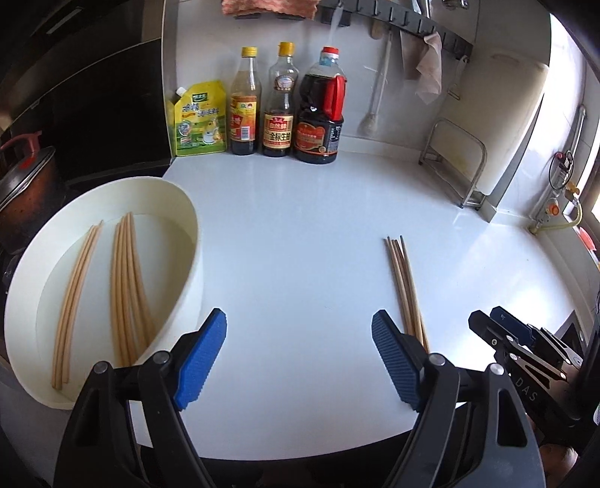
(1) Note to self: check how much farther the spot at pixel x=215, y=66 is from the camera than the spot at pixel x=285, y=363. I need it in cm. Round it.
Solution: 16 cm.
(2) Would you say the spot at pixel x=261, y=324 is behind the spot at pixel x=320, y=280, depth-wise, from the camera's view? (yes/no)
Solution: no
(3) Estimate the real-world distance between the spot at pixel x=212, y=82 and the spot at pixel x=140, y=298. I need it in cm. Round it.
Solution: About 47 cm.
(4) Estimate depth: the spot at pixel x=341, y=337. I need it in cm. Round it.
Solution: 22 cm from the camera.
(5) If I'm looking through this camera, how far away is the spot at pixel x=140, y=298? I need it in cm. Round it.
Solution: Around 19 cm.
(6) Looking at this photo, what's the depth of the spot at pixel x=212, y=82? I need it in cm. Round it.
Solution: It's roughly 38 cm from the lens.
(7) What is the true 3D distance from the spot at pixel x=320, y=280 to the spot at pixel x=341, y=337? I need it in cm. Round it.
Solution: Somewhere around 7 cm.
